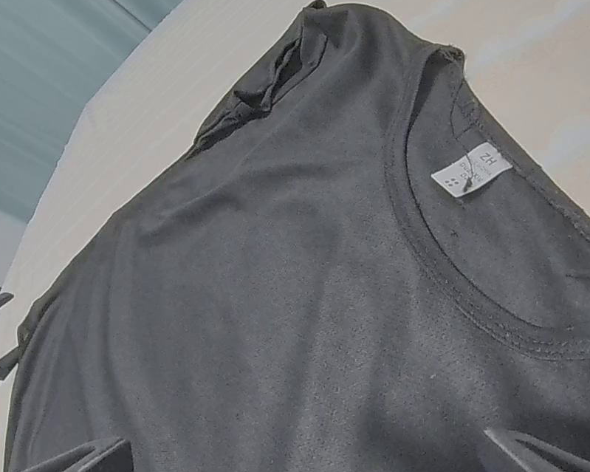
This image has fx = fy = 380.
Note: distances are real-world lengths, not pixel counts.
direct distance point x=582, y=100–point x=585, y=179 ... 1.7 in
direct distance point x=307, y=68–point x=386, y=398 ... 9.8 in
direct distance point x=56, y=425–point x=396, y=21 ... 17.6 in
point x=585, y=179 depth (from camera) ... 5.1 in
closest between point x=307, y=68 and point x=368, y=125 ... point x=368, y=125
